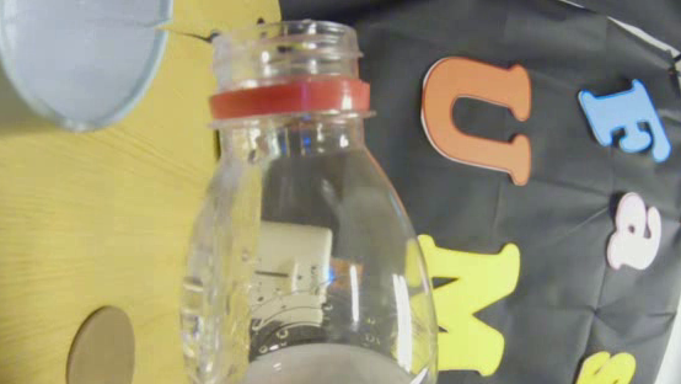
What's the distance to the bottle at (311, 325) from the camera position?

7.7 cm

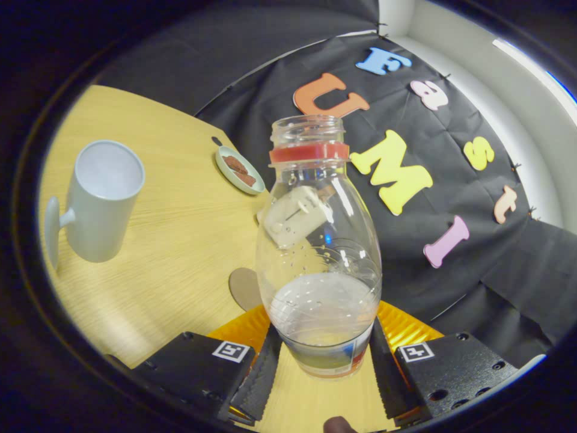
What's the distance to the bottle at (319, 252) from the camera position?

7.8 cm

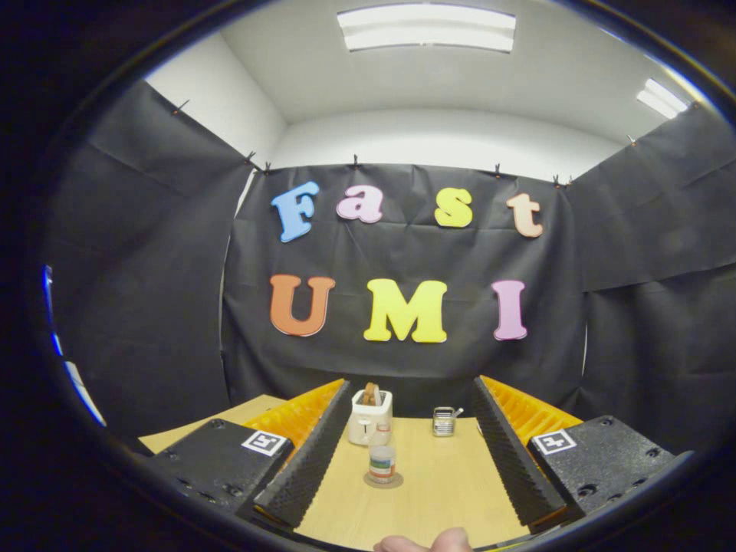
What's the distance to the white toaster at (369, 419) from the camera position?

60.6 cm

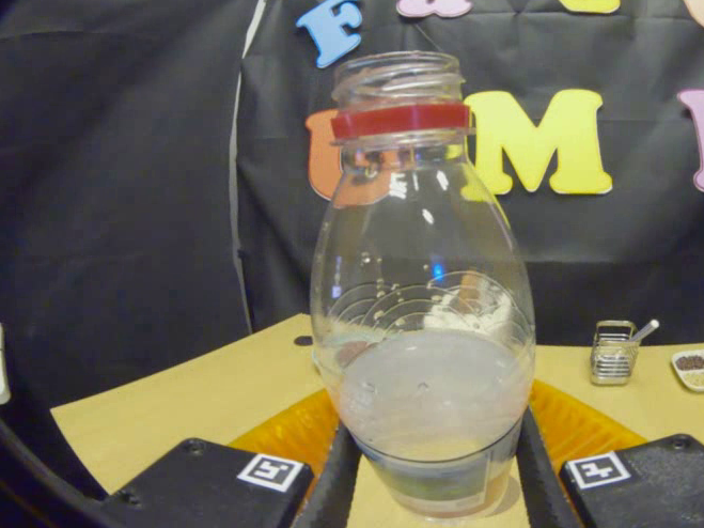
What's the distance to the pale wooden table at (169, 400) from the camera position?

57.7 cm

